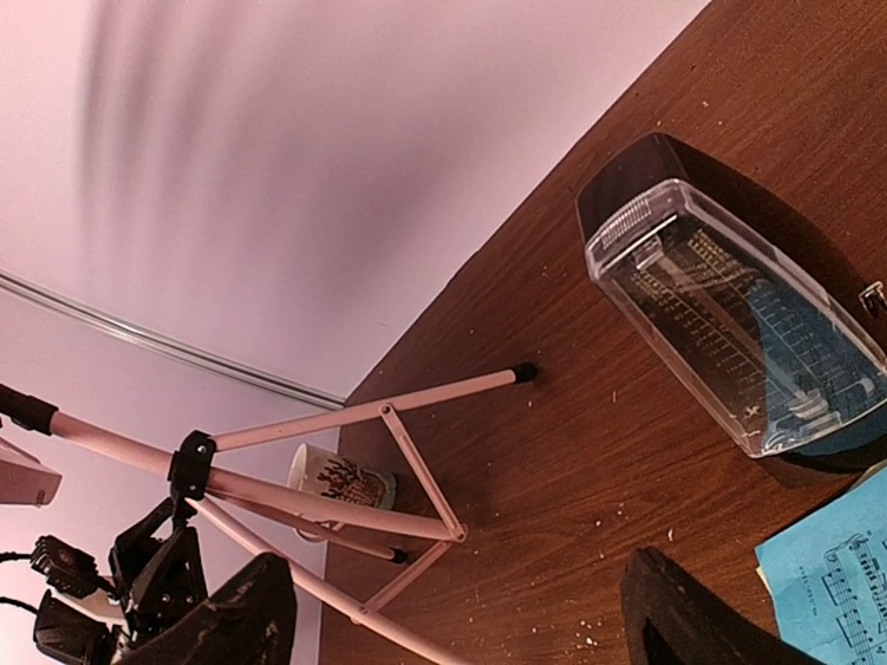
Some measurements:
Coming at the black clamp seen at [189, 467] from the side nearest the gripper: is that from the right or left in the image?
right
If the black clamp were spun around to face directly away from the blue page, which side of the picture would it be facing, right or left?
left
Turn this photo upside down. Is the gripper then to the right or left of the blue page?
right
Which would a lidar pulse from the camera bounce back from later: the blue page or the black clamp?
the black clamp
If a background remover erased everything farther away than the nearer of the black clamp and the blue page, would the black clamp survive?
no
